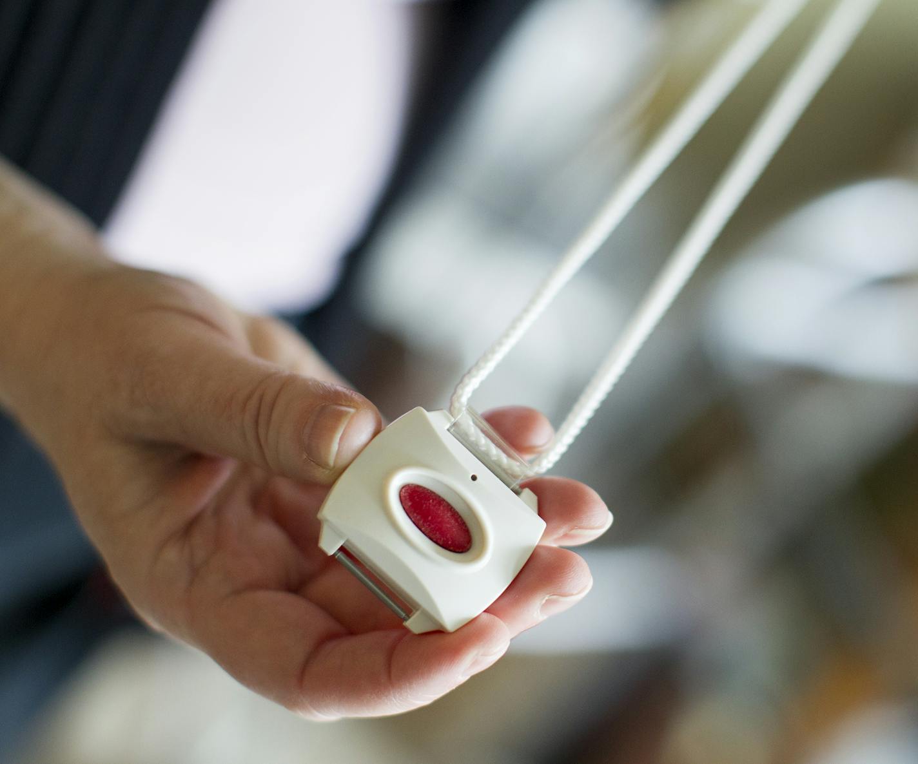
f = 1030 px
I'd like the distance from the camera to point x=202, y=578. about 248 millimeters
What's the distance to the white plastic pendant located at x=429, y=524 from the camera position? about 213 millimeters
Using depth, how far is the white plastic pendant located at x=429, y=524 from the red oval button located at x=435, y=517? about 2 millimeters
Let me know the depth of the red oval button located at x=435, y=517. about 214 millimeters
